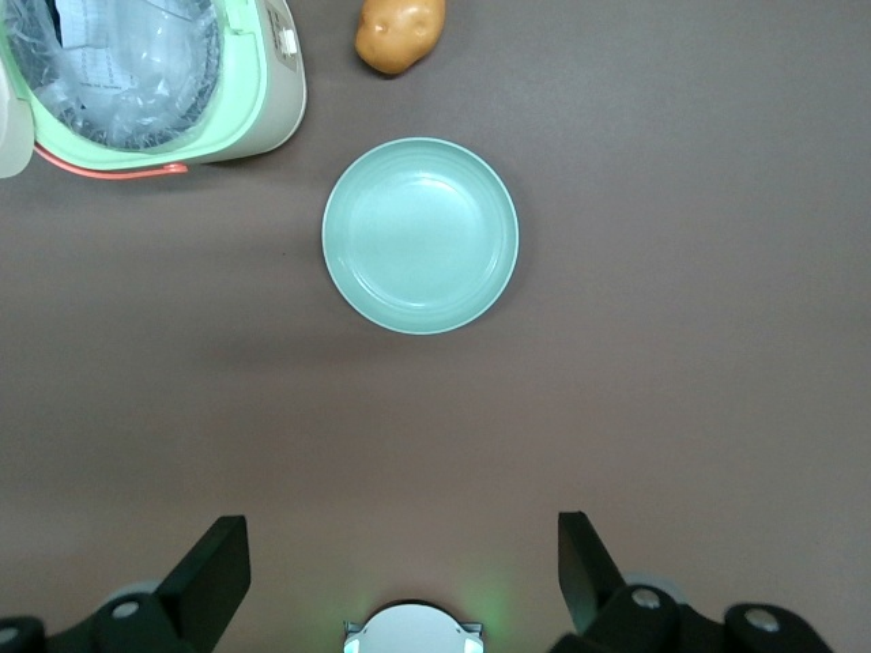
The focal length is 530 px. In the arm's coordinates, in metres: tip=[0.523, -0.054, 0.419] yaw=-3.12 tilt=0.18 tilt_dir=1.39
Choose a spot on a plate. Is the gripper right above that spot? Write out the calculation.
Plate: at (422, 238)
Spot straight below the gripper: (447, 259)
Offset right in the image ≈ -0.025 m
Offset up in the image ≈ 0.023 m
Image right, in the arm's axes = (cos(yaw), sin(yaw)) = (cos(-3.12), sin(-3.12)) = (-1.000, -0.022)
Image up, in the arm's axes = (-sin(yaw), cos(yaw)) = (0.022, -1.000)
Move = offset right × image right + offset up × image up = -0.025 × (-1.000, -0.022) + 0.023 × (0.022, -1.000) = (0.026, -0.022) m
Target = tip + move = (0.523, -0.054) + (0.026, -0.022) = (0.549, -0.076) m
Length of the move = √(0.026² + (-0.022)²) = 0.034 m
Lined up (within 0.02 m)? 0.034 ≥ 0.02, so no
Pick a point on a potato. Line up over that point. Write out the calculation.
Potato: at (398, 30)
Spot straight below the gripper: (447, 259)
Offset right in the image ≈ -0.036 m
Offset up in the image ≈ 0.207 m
Image right, in the arm's axes = (cos(yaw), sin(yaw)) = (cos(-3.12), sin(-3.12)) = (-1.000, -0.022)
Image up, in the arm's axes = (-sin(yaw), cos(yaw)) = (0.022, -1.000)
Move = offset right × image right + offset up × image up = -0.036 × (-1.000, -0.022) + 0.207 × (0.022, -1.000) = (0.041, -0.206) m
Target = tip + move = (0.523, -0.054) + (0.041, -0.206) = (0.564, -0.260) m
Length of the move = √(0.041² + (-0.206)²) = 0.210 m
Lined up before moving (within 0.02 m)? 0.210 ≥ 0.02, so no
